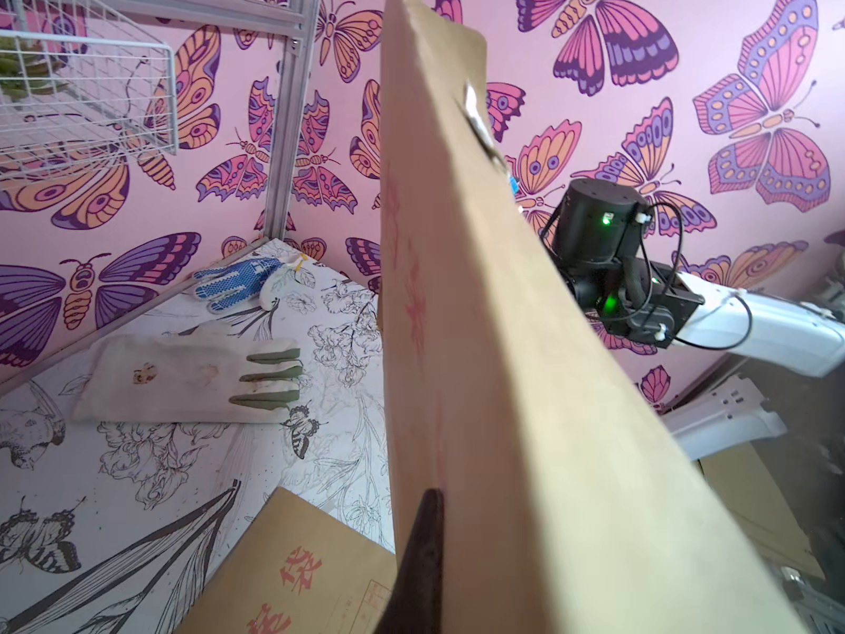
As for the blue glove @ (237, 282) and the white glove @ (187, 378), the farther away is the blue glove.
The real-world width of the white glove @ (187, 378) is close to 13.3 centimeters.
